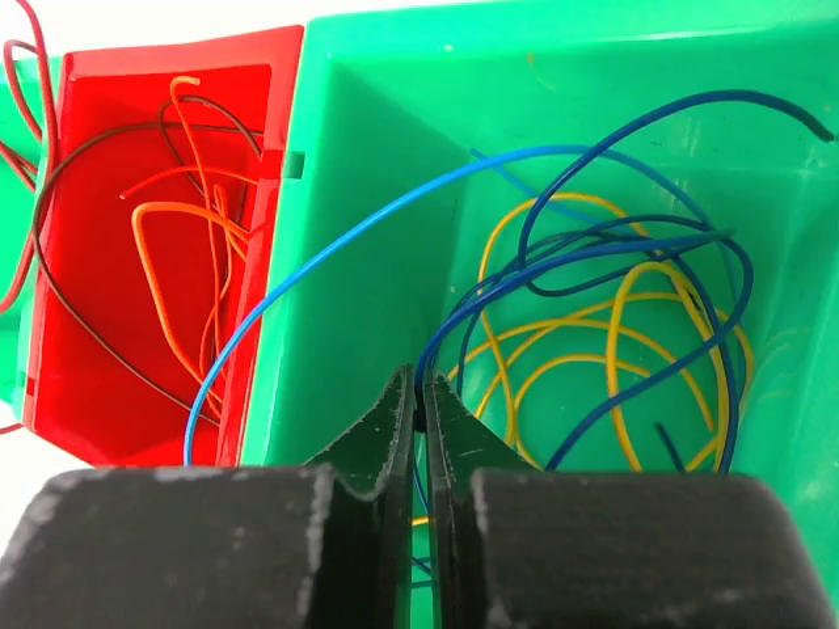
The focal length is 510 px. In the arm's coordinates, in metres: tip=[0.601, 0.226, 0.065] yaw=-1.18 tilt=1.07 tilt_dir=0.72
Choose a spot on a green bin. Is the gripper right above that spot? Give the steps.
Green bin: pixel (403, 91)
Spot straight below the gripper: (474, 373)
Offset right in the image ≈ 0.013 m, ignoring height (the point only appears left of the landing spot because of the viewpoint)
Offset up in the image ≈ 0.070 m
Image right, in the arm's axes = (cos(yaw), sin(yaw)) = (cos(-1.18), sin(-1.18)) = (0.381, -0.925)
Image up, in the arm's axes = (-sin(yaw), cos(yaw)) = (0.925, 0.381)
Move = offset right * image right + offset up * image up = 0.013 * (0.381, -0.925) + 0.070 * (0.925, 0.381) = (0.070, 0.015) m
Target = tip + move = (0.601, 0.226) + (0.070, 0.015) = (0.671, 0.241) m
Distance to move = sqrt(0.070^2 + 0.015^2) = 0.072 m
Lined up (within 0.02 m)? 0.072 >= 0.02, so no
